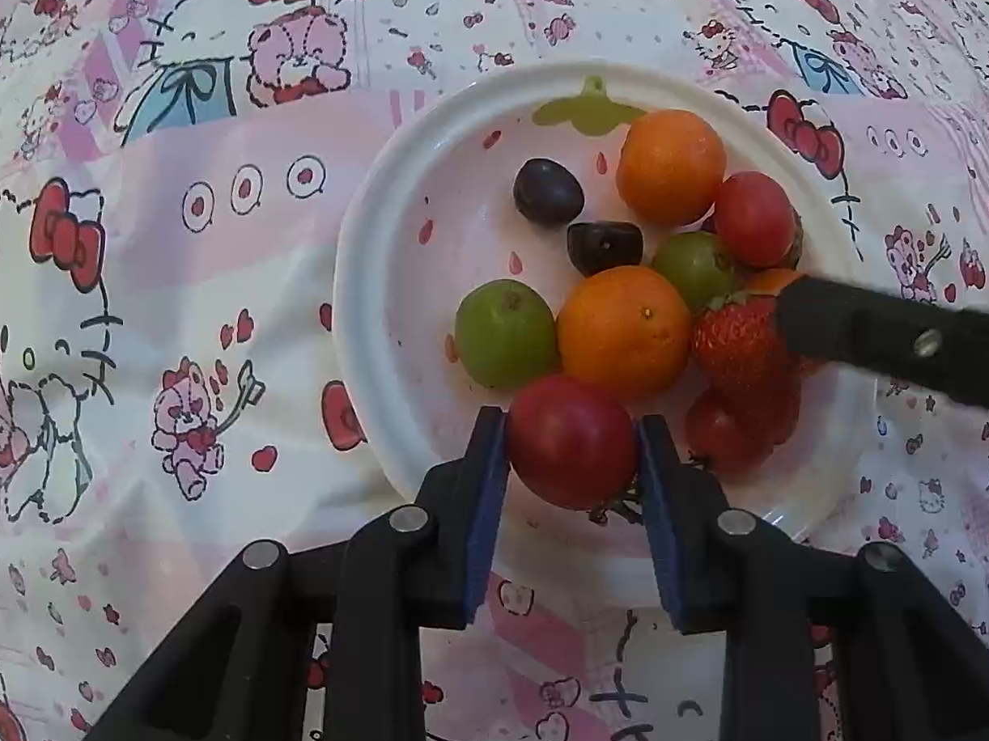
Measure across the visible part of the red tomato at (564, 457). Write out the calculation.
Real span ≈ 3.0 cm
Edges: (547, 501), (595, 386)
Span in pixels = √((595 − 547)² + (501 − 386)²) = 125 px
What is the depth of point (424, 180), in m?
0.161
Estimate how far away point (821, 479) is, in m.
0.153
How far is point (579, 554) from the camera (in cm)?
13.1
